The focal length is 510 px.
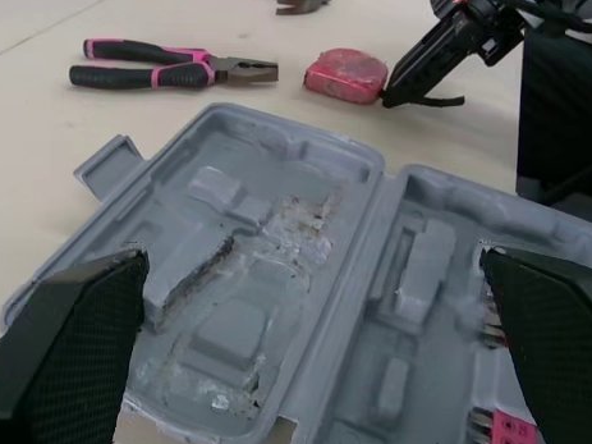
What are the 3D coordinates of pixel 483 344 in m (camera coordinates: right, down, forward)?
(0.084, 0.055, 0.229)

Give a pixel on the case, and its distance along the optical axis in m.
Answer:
(255, 223), 0.266 m

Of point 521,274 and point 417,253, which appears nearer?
point 521,274

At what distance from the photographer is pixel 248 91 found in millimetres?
385

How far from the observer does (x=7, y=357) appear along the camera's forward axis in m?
0.06

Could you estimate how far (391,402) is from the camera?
200 millimetres

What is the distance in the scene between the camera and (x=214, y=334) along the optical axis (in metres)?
0.22

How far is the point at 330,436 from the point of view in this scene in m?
0.18

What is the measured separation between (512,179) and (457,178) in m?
0.07

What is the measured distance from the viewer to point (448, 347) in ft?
0.74

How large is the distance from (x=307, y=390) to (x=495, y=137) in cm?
26.9

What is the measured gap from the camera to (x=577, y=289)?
2.92 inches

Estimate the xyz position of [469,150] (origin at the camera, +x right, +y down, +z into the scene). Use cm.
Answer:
(12.3, -5.1, 36.3)

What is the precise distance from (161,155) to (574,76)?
80.2 cm

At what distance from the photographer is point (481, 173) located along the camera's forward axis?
0.34 metres

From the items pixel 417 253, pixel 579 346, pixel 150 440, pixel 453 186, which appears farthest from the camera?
pixel 453 186

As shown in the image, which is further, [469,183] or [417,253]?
[469,183]

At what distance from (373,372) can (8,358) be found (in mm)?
170
